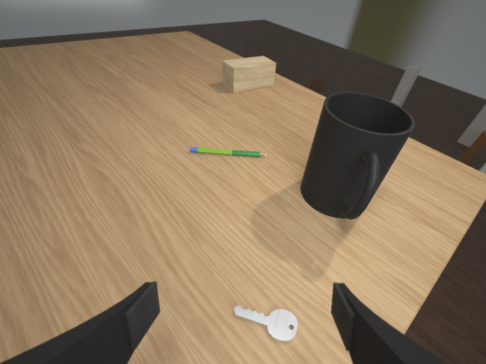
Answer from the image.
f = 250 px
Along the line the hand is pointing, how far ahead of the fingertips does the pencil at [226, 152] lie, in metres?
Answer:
I'd say 0.235 metres.
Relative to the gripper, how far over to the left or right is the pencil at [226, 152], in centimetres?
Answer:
Roughly 4.2 centimetres left.
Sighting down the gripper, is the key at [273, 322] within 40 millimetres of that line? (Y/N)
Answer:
N.
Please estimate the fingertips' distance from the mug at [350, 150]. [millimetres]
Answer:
The mug at [350, 150] is 163 millimetres away.
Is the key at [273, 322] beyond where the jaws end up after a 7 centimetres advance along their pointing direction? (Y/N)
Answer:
N.
